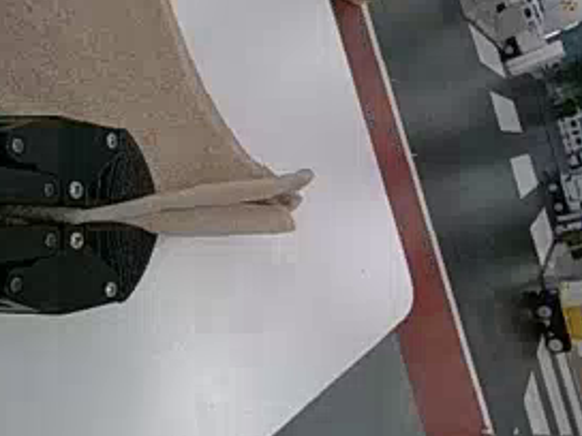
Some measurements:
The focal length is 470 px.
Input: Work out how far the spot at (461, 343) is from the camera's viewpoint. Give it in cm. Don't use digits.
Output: three hundred four centimetres
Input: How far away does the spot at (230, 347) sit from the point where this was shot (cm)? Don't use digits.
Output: thirty-one centimetres
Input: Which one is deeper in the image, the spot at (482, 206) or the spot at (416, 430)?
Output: the spot at (482, 206)
